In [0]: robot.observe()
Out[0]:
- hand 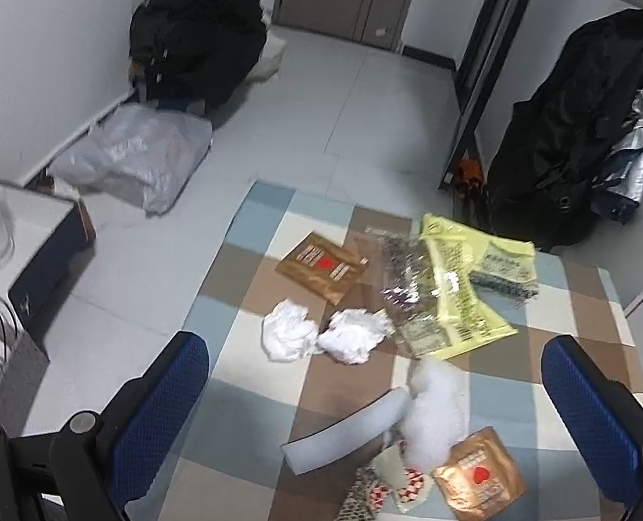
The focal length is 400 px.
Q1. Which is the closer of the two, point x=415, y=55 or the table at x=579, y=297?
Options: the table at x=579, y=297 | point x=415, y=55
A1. the table at x=579, y=297

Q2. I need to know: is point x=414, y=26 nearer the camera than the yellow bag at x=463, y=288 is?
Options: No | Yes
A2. No

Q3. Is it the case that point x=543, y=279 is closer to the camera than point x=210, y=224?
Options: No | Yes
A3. Yes

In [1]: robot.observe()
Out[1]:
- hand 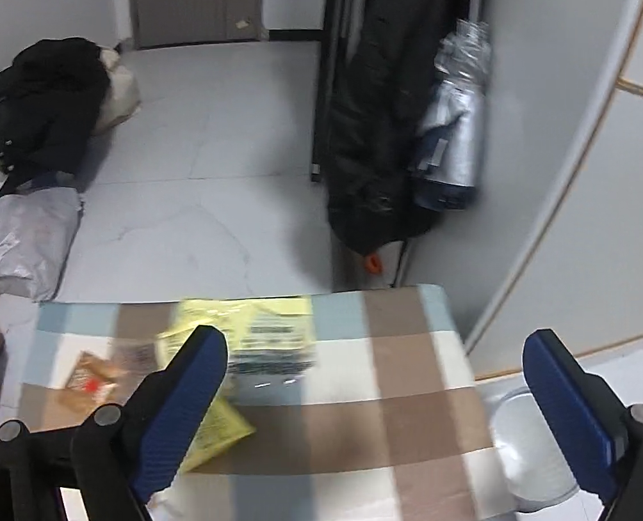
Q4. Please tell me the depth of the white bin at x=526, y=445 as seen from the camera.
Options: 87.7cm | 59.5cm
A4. 59.5cm

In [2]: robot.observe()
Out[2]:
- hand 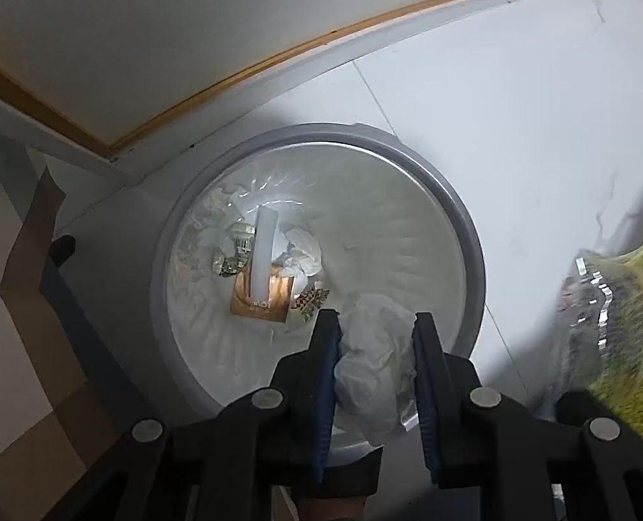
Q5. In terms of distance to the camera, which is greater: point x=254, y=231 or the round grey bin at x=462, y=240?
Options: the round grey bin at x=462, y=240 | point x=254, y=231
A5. point x=254, y=231

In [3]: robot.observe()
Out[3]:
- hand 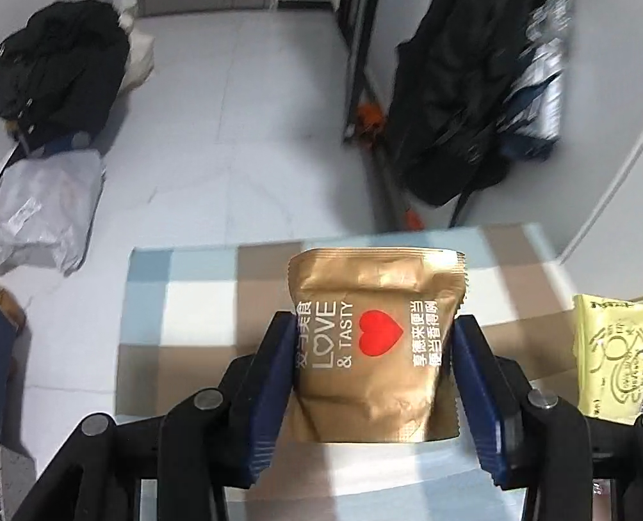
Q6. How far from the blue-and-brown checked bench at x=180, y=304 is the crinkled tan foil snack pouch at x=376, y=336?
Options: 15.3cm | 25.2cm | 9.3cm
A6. 25.2cm

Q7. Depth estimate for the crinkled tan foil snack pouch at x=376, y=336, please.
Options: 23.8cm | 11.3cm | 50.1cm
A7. 11.3cm

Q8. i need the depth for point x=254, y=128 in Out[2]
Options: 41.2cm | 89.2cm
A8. 41.2cm

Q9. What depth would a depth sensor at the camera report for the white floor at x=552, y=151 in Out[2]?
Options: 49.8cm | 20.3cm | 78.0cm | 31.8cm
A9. 49.8cm

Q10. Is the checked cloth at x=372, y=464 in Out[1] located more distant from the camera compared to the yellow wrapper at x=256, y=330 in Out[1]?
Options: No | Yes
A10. No

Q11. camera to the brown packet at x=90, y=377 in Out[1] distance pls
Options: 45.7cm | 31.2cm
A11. 31.2cm

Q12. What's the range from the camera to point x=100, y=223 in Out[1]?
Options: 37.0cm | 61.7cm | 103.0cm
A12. 103.0cm

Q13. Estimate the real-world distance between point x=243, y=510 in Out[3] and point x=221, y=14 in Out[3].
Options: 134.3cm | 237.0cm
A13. 237.0cm

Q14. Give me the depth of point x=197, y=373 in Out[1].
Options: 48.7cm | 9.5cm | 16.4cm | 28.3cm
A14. 9.5cm

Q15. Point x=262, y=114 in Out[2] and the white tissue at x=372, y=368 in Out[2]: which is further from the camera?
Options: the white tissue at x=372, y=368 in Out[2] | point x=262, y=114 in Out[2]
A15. point x=262, y=114 in Out[2]

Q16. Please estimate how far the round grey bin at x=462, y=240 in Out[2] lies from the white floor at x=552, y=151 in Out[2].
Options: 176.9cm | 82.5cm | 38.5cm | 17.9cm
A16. 38.5cm

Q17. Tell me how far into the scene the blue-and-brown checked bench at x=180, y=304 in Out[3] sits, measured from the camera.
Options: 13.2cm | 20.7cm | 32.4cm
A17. 32.4cm

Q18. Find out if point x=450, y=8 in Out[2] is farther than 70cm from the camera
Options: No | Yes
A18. No

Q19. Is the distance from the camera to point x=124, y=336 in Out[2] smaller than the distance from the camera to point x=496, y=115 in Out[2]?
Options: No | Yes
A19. Yes

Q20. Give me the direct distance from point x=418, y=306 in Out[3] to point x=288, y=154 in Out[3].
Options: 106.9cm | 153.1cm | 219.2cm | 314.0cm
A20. 106.9cm

